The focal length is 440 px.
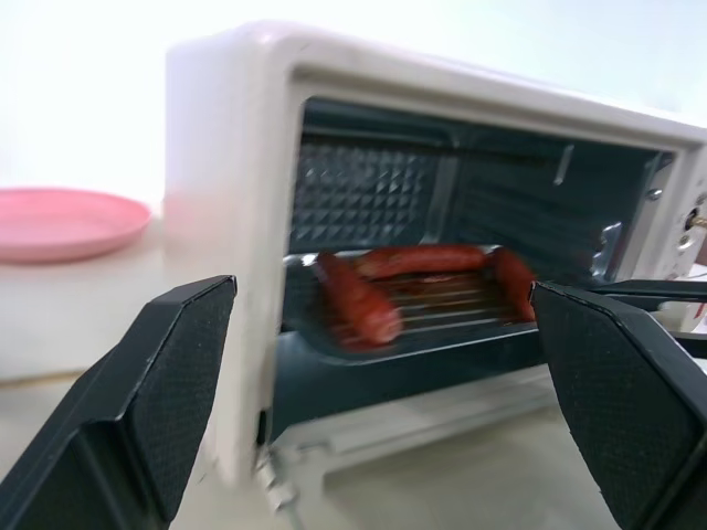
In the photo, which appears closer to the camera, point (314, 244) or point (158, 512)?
point (158, 512)

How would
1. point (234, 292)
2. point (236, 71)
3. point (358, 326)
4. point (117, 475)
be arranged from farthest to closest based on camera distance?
1. point (358, 326)
2. point (236, 71)
3. point (234, 292)
4. point (117, 475)

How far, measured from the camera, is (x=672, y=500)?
0.202ft

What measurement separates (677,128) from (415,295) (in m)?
0.177

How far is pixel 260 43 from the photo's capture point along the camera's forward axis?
5.00 inches

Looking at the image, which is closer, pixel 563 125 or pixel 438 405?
pixel 563 125

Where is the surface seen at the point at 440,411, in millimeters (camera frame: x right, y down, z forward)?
(51, 85, 254)

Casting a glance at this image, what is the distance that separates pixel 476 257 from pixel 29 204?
1.733 feet

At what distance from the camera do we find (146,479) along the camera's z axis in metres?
0.062

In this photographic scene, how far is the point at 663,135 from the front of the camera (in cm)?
21.9

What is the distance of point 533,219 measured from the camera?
37.6 centimetres

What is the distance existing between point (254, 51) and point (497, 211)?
329 millimetres

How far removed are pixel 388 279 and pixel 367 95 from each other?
198 mm

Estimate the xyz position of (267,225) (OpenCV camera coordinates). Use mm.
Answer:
(-29, -14, 151)

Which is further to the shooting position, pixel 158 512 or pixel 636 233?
pixel 636 233

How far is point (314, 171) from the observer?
388 mm

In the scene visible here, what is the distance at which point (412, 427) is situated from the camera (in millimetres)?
242

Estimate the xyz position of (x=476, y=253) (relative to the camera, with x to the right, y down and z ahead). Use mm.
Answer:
(104, -11, 367)

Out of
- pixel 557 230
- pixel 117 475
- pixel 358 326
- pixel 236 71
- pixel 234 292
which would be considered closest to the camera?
pixel 117 475

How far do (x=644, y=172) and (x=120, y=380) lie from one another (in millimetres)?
322

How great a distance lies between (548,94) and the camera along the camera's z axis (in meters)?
0.165

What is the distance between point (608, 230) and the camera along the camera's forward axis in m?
0.310

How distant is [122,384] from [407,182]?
1.277 feet
